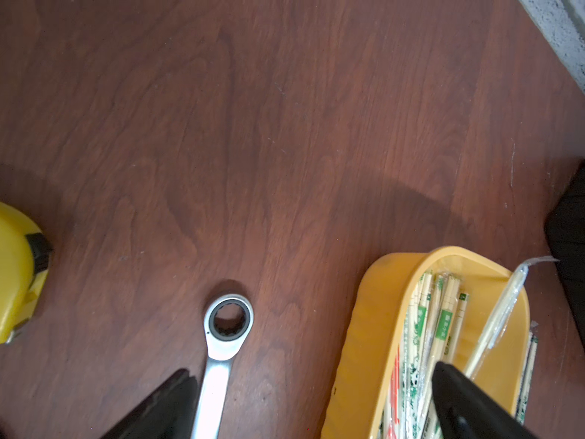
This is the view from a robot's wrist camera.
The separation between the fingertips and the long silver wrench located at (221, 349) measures 0.094 m.
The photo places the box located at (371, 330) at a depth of 0.178 m.
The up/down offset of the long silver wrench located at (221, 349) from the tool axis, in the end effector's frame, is 0.050 m down.
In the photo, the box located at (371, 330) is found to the right of the gripper.
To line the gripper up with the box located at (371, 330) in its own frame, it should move 0.037 m right and 0.053 m down.
